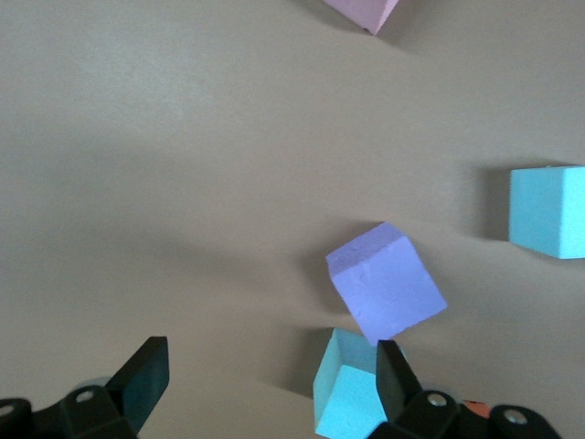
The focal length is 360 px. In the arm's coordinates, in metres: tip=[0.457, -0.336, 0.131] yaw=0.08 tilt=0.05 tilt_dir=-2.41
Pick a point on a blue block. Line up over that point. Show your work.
Blue block: pixel (547, 196)
Where the gripper would land: (289, 277)
Offset right in the picture ~ 0.179 m
Offset up in the picture ~ 0.069 m
Picture right, in the arm's axes = (cos(yaw), sin(yaw)) = (cos(0.08), sin(0.08)) = (0.997, 0.080)
Picture up, in the arm's axes = (-sin(yaw), cos(yaw)) = (-0.080, 0.997)
Move = offset right * picture right + offset up * picture up = 0.179 * (0.997, 0.080) + 0.069 * (-0.080, 0.997) = (0.173, 0.083) m
New position = tip + move = (0.457, -0.336) + (0.173, 0.083) = (0.630, -0.253) m
Distance to move = sqrt(0.173**2 + 0.083**2) = 0.192 m
Lined up already (within 0.02 m)? 0.192 >= 0.02, so no
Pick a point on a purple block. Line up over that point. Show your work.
Purple block: pixel (380, 278)
Where the gripper would land: (289, 277)
Offset right in the picture ~ 0.064 m
Offset up in the picture ~ 0.015 m
Picture right, in the arm's axes = (cos(yaw), sin(yaw)) = (cos(0.08), sin(0.08)) = (0.997, 0.080)
Picture up, in the arm's axes = (-sin(yaw), cos(yaw)) = (-0.080, 0.997)
Move = offset right * picture right + offset up * picture up = 0.064 * (0.997, 0.080) + 0.015 * (-0.080, 0.997) = (0.063, 0.020) m
New position = tip + move = (0.457, -0.336) + (0.063, 0.020) = (0.520, -0.316) m
Distance to move = sqrt(0.063**2 + 0.020**2) = 0.066 m
Lined up already (within 0.02 m)? 0.066 >= 0.02, so no
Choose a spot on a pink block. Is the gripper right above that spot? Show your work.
Pink block: pixel (368, 14)
Where the gripper would land: (289, 277)
Offset right in the picture ~ 0.061 m
Offset up in the picture ~ 0.198 m
Picture right, in the arm's axes = (cos(yaw), sin(yaw)) = (cos(0.08), sin(0.08)) = (0.997, 0.080)
Picture up, in the arm's axes = (-sin(yaw), cos(yaw)) = (-0.080, 0.997)
Move = offset right * picture right + offset up * picture up = 0.061 * (0.997, 0.080) + 0.198 * (-0.080, 0.997) = (0.045, 0.202) m
New position = tip + move = (0.457, -0.336) + (0.045, 0.202) = (0.502, -0.134) m
Distance to move = sqrt(0.045**2 + 0.202**2) = 0.207 m
Lined up (within 0.02 m)? 0.207 >= 0.02, so no
